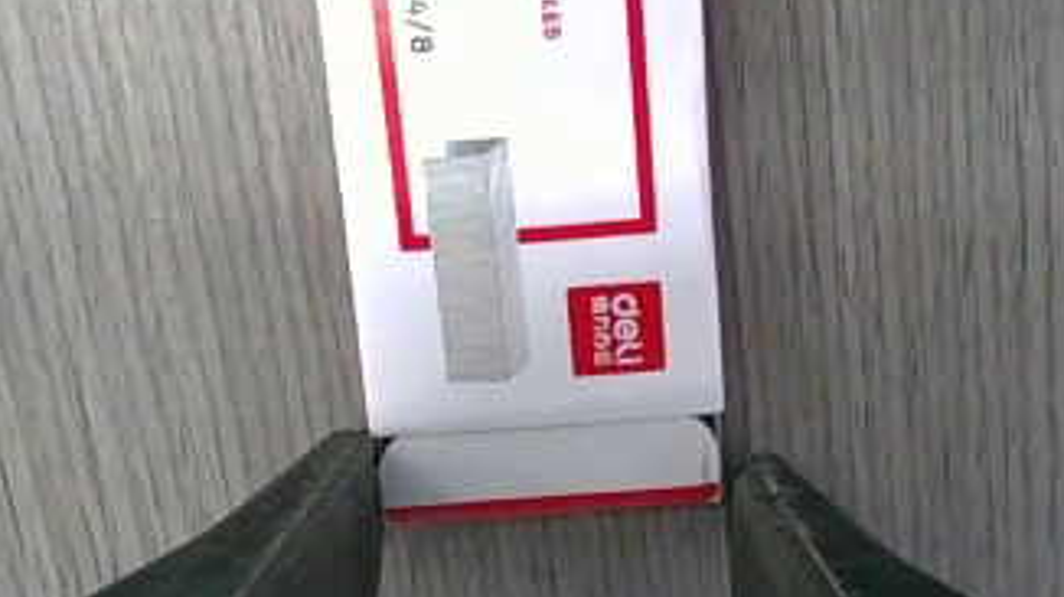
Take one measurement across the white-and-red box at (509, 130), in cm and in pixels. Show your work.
Actual size ≈ 3.7 cm
Edge pixels: (336, 143), (704, 117)
Size in the image = √((704 − 336)² + (143 − 117)²) = 369 px
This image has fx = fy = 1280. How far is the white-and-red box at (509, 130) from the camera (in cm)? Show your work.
Depth = focal length × actual size / size in the image = 1280 × 3.7 / 369 = 12.8 cm
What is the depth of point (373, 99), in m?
0.129
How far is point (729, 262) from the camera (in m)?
0.145
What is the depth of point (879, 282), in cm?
14.5
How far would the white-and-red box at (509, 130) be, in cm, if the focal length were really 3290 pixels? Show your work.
Depth = focal length × actual size / size in the image = 3290 × 3.7 / 369 = 33.0 cm
